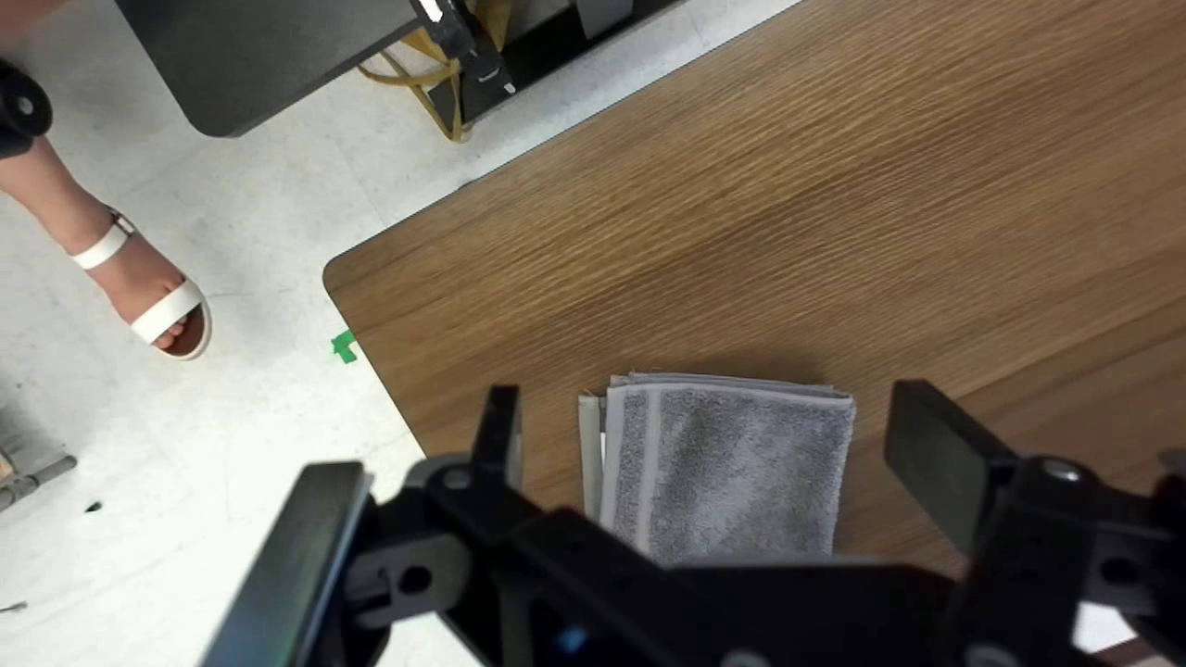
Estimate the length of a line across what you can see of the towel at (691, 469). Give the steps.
Actual span ~ 17.0 cm
Edges: (602, 464), (841, 480)
Span in the image = sqrt((841 - 602)**2 + (480 - 464)**2) = 240 px
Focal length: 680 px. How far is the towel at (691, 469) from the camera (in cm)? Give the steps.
Depth = focal length * actual span / span in the image = 680 * 17.0 / 240 = 48.2 cm
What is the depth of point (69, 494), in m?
1.34
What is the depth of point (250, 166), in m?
1.16
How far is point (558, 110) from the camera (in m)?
1.12
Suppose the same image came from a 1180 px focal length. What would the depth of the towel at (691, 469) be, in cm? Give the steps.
Depth = focal length * actual span / span in the image = 1180 * 17.0 / 240 = 83.6 cm
